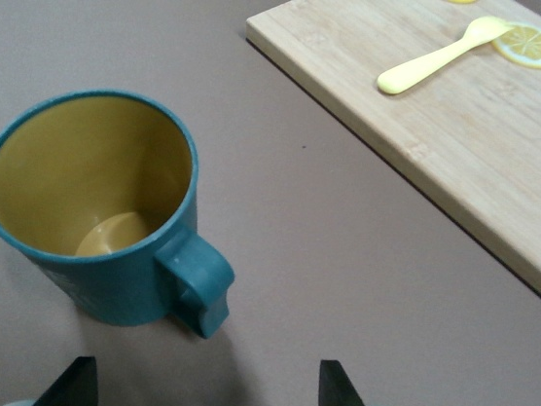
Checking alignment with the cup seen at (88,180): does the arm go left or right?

left

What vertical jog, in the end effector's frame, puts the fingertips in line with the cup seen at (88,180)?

0.089 meters up

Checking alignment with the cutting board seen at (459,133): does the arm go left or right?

right

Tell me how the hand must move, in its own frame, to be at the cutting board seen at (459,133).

0.176 meters to the right; 0.128 meters up; 0.122 meters forward

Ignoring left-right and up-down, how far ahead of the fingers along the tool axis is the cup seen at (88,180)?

approx. 0.045 meters

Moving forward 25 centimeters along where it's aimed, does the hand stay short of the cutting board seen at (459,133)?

nope

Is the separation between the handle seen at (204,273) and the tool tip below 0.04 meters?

nope

